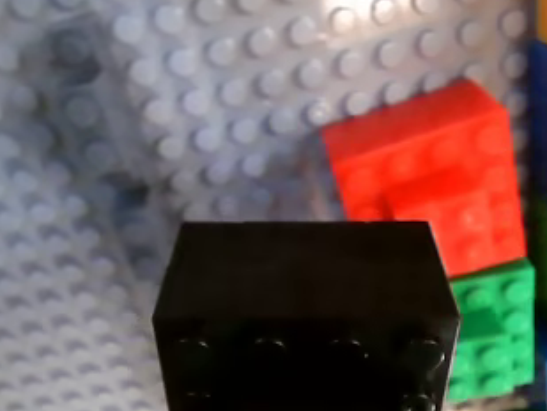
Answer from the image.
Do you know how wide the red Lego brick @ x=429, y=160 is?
About 0.030m.

